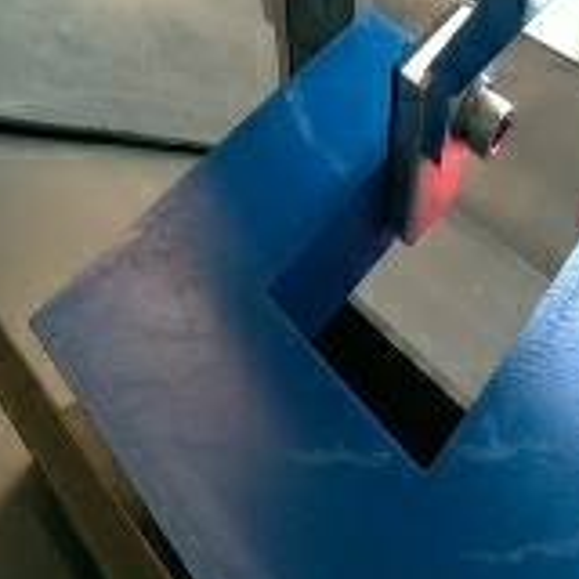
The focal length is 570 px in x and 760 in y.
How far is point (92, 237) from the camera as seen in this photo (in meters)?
0.23

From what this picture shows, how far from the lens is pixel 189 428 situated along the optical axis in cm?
10.1

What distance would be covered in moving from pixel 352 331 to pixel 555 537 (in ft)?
0.23

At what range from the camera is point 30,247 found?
20.7cm

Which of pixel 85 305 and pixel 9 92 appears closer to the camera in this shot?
pixel 85 305

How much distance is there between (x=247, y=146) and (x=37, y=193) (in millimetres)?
144

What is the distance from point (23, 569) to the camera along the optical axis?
12.1cm

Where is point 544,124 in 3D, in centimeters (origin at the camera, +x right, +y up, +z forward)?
(24.2, 11.7, 51.4)

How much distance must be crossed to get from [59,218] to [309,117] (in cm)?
13.8

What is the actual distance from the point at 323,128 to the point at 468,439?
0.206ft

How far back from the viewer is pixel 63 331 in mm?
111

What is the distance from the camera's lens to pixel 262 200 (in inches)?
4.80

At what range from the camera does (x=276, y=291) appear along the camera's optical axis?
11.4 centimetres

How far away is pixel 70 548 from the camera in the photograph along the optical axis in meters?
0.13

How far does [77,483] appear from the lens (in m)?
0.09

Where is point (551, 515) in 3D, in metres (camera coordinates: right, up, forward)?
(0.043, -0.028, 0.089)

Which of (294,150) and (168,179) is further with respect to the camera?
(168,179)

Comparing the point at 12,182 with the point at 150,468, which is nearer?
the point at 150,468

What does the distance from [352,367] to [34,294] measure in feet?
0.35

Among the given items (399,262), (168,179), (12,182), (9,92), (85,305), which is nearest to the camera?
(85,305)

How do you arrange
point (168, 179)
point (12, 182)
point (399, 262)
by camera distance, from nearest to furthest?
point (12, 182)
point (168, 179)
point (399, 262)

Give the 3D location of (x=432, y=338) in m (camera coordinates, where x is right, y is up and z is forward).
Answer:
(0.077, -0.020, 0.298)

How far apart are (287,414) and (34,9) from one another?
0.818ft
